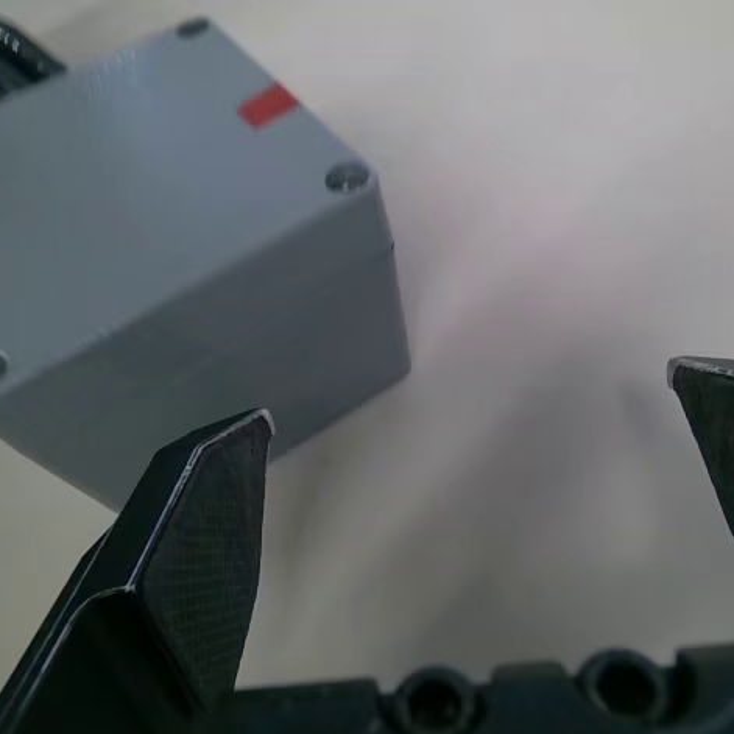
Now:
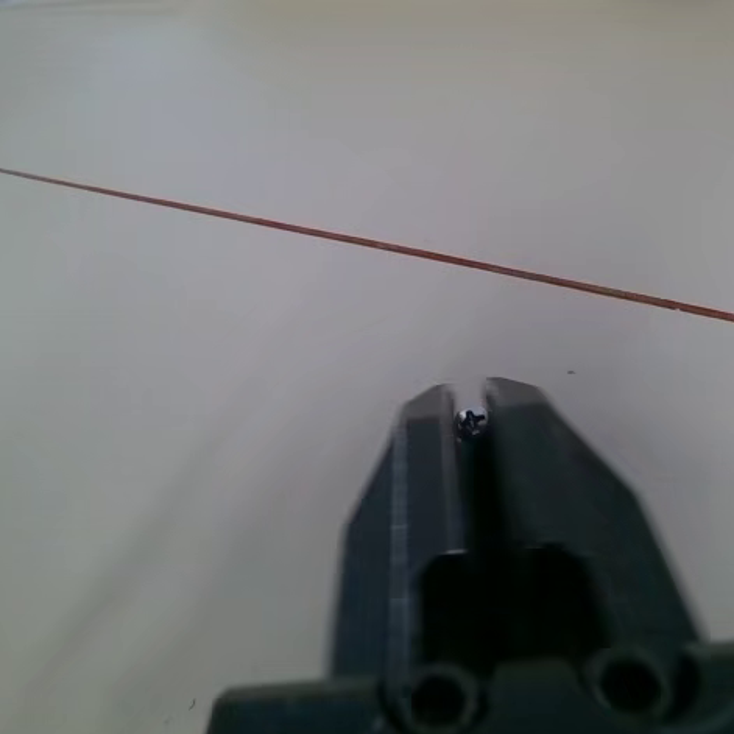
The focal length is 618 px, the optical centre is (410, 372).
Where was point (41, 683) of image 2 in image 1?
[708, 301]
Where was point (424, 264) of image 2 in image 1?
out of view
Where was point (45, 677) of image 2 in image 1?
[710, 299]
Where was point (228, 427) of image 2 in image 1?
out of view
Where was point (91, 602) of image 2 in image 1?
[730, 270]
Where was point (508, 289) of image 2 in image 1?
out of view
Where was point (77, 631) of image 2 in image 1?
[725, 283]
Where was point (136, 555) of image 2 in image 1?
out of view
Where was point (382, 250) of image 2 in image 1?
out of view
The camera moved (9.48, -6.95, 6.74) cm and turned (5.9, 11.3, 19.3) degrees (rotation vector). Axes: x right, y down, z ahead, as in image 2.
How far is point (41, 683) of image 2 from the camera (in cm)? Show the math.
Same point in image 1: (708, 301)
Lens distortion: small
Corrected for the turn = (708, 301) rotated by (-5.9, -11.3, -19.3) degrees = (542, 299)
Shift in x = 542 - 41 = 501 px
Pixels from centre = 542 - 410 = 132 px
Depth = (focal length * move right - pixels from centre * move ahead) / shift = (618 * 9.48 - 132 * 6.74) / 501 = (5858.64 - 889.68) / 501 = 4968.96 / 501 = 9.9 cm
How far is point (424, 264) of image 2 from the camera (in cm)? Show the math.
Same point in image 1: out of view, so can't triangulate
Depth: about 15.4 cm
